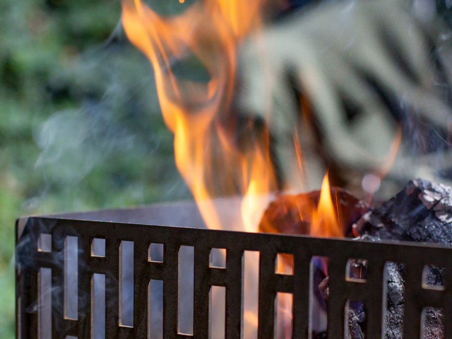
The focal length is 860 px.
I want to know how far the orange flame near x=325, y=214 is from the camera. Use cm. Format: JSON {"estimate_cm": 75.3}
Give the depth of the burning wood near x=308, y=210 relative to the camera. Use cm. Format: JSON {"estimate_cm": 80.3}
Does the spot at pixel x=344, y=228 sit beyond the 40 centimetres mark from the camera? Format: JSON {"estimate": true}
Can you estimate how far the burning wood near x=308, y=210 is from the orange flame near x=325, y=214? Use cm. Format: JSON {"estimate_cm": 5.1}
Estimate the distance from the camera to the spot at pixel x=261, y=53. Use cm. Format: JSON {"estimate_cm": 119.1}
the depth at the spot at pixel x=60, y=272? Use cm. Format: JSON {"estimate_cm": 65.5}
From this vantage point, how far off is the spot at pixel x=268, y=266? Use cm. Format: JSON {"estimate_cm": 58.4}
